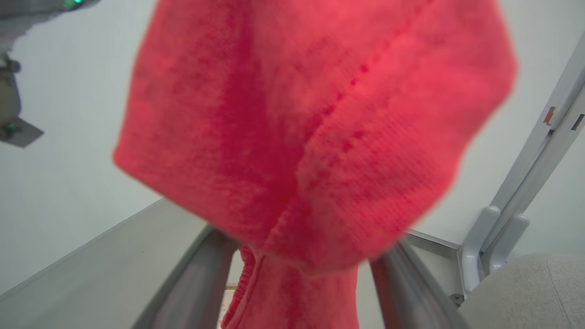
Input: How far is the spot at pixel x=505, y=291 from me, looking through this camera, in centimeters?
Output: Somewhere near 32.8 centimeters.
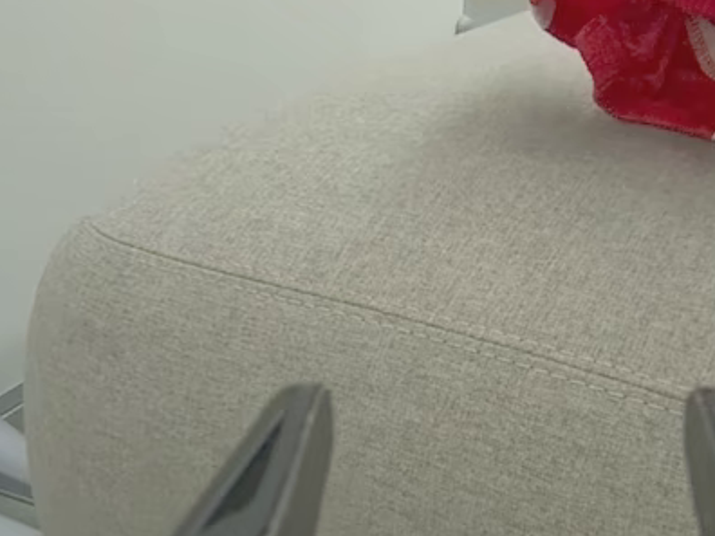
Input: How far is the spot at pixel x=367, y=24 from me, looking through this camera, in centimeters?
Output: Somewhere near 112.1 centimeters.
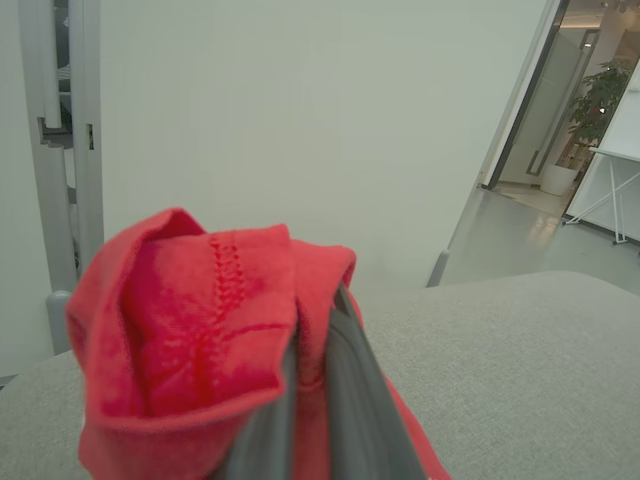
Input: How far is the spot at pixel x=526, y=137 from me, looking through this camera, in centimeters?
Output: Somewhere near 358.4 centimeters.
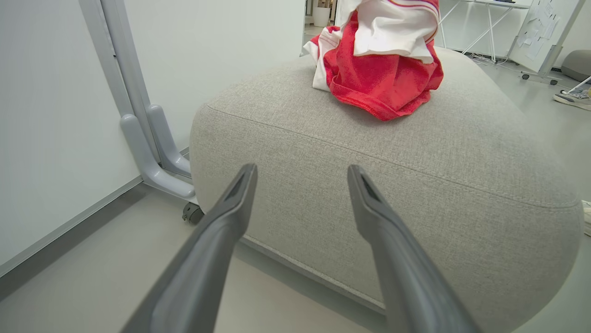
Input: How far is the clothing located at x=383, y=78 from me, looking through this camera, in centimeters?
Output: Somewhere near 27.9 centimeters.
